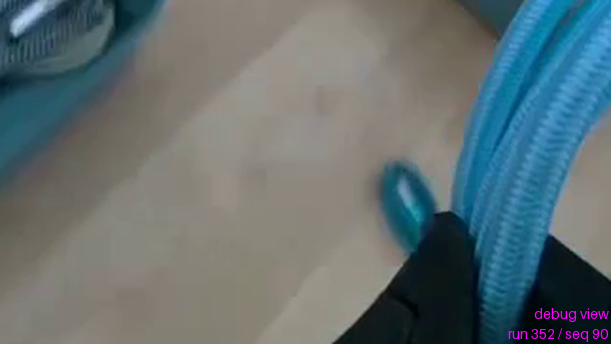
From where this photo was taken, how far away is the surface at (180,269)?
29.8 cm
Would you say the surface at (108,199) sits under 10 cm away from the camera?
no
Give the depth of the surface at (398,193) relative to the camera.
31.4 cm
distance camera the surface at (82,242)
29.1 cm
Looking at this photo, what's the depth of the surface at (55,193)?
29.2 cm
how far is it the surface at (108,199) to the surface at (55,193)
2.1 cm
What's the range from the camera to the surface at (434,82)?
34.3 cm
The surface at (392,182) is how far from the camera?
31.6 cm
